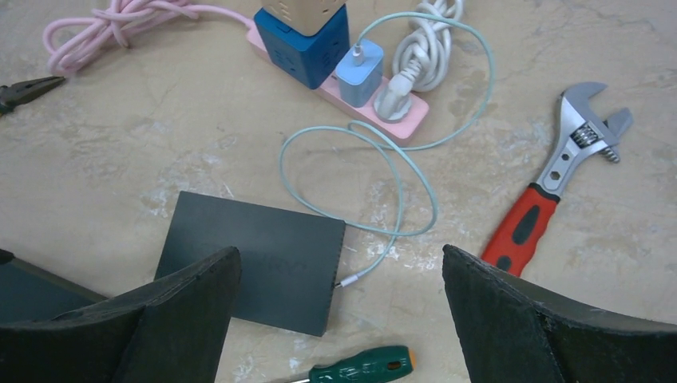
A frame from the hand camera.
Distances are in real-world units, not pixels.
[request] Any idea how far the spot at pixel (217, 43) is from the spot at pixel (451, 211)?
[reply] 314 mm
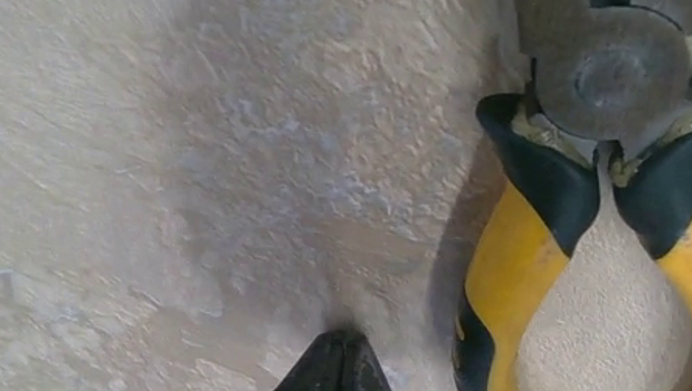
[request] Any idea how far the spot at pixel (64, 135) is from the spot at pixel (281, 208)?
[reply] 39 mm
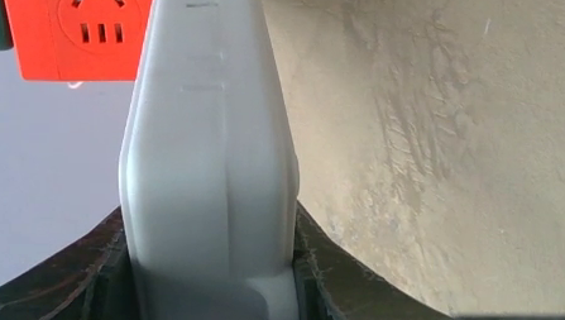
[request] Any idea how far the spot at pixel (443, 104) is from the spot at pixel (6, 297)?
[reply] 194 mm
